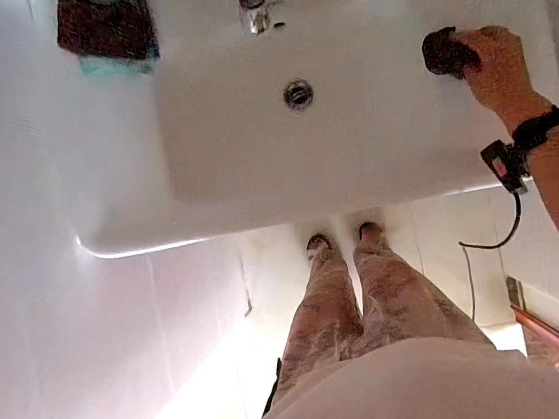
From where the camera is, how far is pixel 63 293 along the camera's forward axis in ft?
2.027

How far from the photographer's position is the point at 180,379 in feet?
2.829

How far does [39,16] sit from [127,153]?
278 mm

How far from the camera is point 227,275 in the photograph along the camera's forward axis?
123.7cm

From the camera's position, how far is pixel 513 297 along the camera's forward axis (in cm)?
122.4

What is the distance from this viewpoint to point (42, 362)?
548 mm

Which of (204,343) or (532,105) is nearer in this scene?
(532,105)

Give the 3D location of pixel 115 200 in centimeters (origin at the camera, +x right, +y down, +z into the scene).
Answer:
(-33.5, -1.9, 75.3)

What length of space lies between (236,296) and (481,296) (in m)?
1.016

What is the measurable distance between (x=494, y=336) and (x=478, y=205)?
0.561 m

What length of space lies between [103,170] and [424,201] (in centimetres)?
110.4

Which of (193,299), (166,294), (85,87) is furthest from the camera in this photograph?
(193,299)

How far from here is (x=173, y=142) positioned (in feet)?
2.760

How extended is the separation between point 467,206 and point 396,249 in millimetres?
333

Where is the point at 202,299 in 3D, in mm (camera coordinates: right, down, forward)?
(-224, 270, 1053)

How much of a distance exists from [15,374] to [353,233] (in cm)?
103.2

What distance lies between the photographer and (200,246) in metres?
1.009

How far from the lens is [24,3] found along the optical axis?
65.3 cm

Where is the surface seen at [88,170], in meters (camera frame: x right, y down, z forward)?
(-0.369, -0.076, 0.715)

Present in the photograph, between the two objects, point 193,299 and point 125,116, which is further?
point 193,299

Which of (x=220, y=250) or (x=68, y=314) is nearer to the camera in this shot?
(x=68, y=314)

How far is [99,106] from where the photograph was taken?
0.727 metres

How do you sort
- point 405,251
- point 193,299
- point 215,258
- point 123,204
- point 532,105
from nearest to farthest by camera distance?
point 532,105, point 123,204, point 193,299, point 215,258, point 405,251
